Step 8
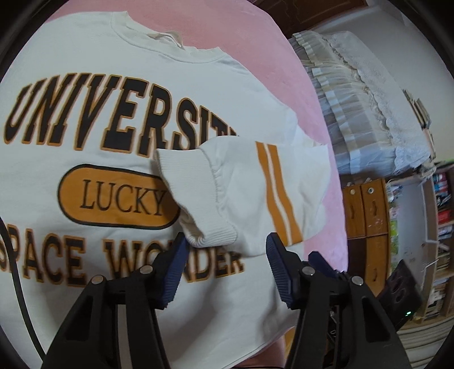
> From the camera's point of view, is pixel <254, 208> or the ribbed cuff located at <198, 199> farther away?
Farther: pixel <254, 208>
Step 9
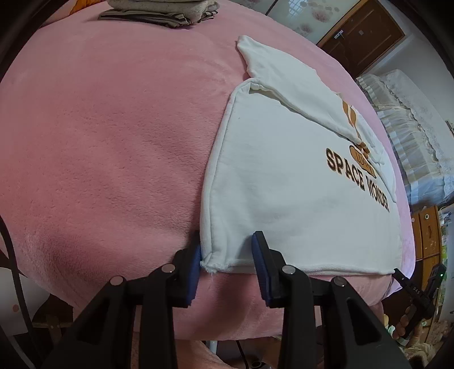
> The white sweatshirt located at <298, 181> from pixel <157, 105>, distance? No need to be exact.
About 13 centimetres apart.
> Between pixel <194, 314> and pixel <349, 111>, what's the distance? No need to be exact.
It's about 45 centimetres.
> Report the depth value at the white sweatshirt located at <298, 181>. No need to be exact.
I'd say 15 centimetres.
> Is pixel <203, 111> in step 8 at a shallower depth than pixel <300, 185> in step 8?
yes
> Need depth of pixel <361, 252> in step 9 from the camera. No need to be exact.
Around 15 centimetres.
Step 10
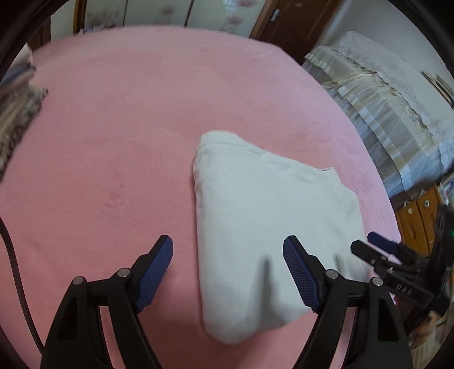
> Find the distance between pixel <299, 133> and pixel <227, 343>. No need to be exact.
Just about 39 centimetres.
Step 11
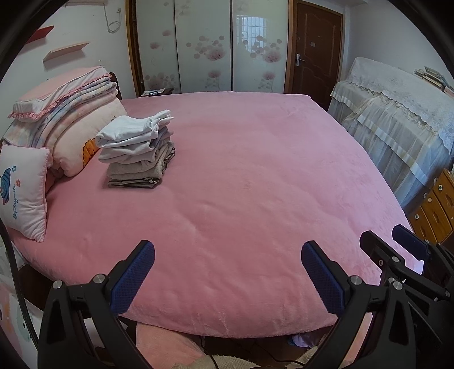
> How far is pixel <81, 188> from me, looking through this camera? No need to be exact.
Maybe 57 centimetres.
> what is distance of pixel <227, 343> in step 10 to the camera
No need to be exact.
13 centimetres or so.
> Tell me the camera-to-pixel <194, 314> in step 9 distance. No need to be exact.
Depth: 9 centimetres.
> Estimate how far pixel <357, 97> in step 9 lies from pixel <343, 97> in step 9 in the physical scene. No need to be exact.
Close to 36 centimetres.
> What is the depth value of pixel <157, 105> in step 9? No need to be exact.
Pixel <157, 105> in step 9 sits about 12 centimetres away.
